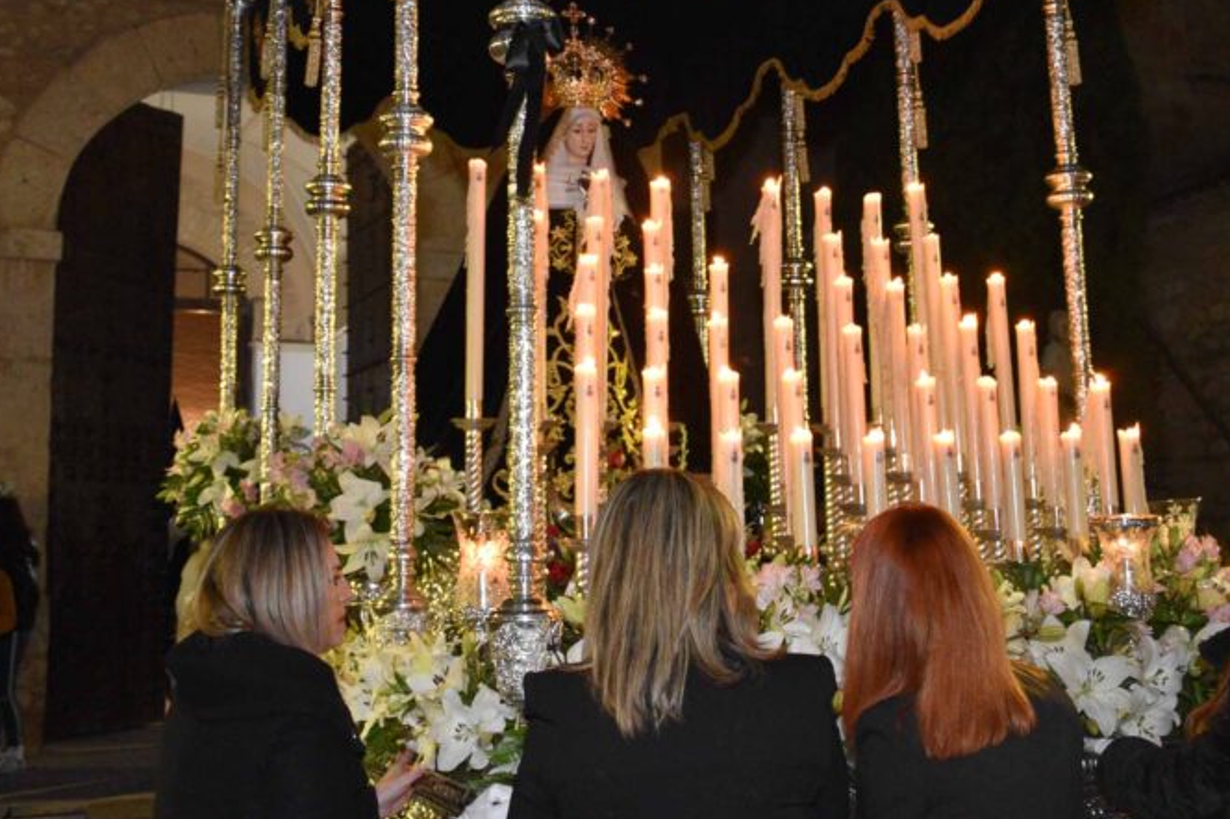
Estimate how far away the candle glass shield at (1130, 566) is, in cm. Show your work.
Edges: (1128, 513), (1131, 619)
True span ≈ 28.3 cm
Apparent span = √((1131 − 1128)² + (619 − 513)²) = 106 px
Focal length ≈ 1650 px
Distance = focal length × true span / apparent span = 1650 × 28.3 / 106 = 440.5 cm
